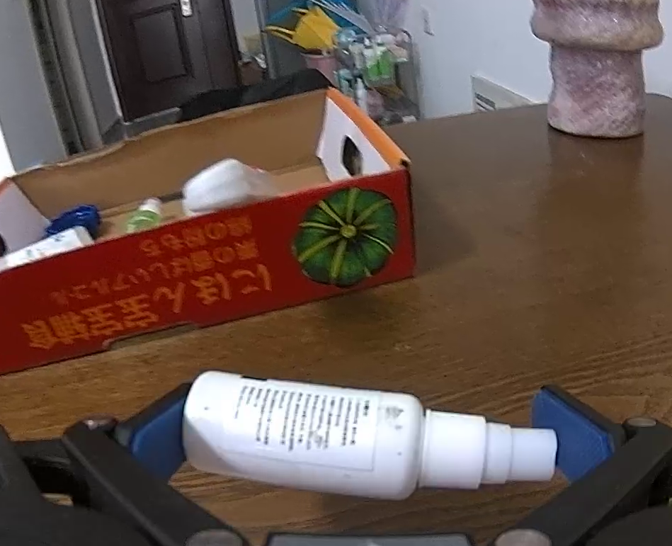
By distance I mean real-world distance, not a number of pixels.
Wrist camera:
Question: Based on this photo, what's the distance between the spot at [302, 517] and the spot at [663, 275]?
Answer: Just about 24.2 centimeters.

Question: farther from camera: the spot at [663, 275] or the spot at [440, 244]?
Answer: The spot at [440, 244] is further away.

Question: What's the camera's distance to the spot at [648, 349]?
Answer: Its depth is about 22.5 centimeters.

